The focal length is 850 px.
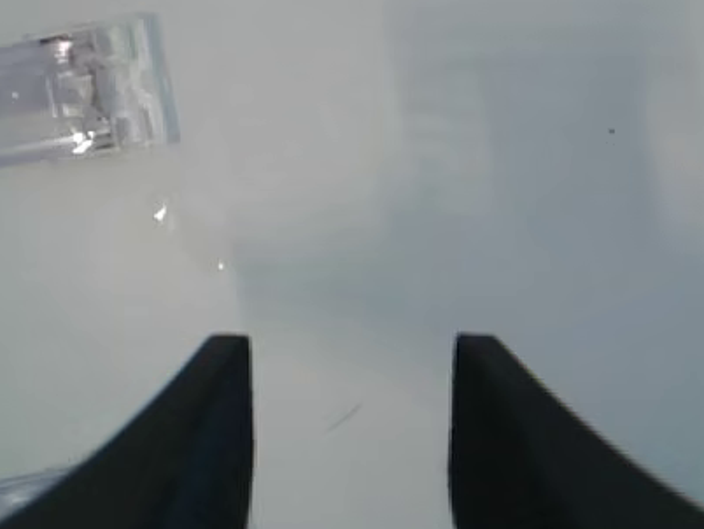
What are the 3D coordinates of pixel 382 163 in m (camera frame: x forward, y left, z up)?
(0.254, -0.009, 0.030)

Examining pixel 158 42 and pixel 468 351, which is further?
pixel 158 42

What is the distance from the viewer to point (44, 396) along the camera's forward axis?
258 mm

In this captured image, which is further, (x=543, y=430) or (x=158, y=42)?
(x=158, y=42)

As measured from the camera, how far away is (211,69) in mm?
248

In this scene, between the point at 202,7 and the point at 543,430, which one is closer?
the point at 543,430

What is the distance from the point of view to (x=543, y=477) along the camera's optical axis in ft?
0.27

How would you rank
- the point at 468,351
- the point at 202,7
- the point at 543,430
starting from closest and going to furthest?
1. the point at 543,430
2. the point at 468,351
3. the point at 202,7

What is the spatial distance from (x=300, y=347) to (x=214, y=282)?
32 mm

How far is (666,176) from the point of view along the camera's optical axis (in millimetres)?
257

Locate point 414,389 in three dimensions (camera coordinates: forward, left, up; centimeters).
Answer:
(26.2, -1.9, -3.8)

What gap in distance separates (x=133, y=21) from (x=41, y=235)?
6.8 centimetres

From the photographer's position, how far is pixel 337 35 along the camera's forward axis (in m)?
0.25

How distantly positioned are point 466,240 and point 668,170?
0.06 m

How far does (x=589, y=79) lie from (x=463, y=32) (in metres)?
0.04

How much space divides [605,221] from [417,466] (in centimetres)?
9.4

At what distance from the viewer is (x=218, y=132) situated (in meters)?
0.25

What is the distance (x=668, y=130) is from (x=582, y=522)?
0.21 metres

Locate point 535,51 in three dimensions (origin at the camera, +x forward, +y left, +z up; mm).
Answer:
(251, -54, 63)

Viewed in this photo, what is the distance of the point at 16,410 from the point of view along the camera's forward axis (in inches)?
10.17

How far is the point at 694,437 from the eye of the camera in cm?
26.7

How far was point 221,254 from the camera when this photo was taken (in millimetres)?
255

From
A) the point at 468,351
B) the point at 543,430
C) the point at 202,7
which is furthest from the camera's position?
the point at 202,7
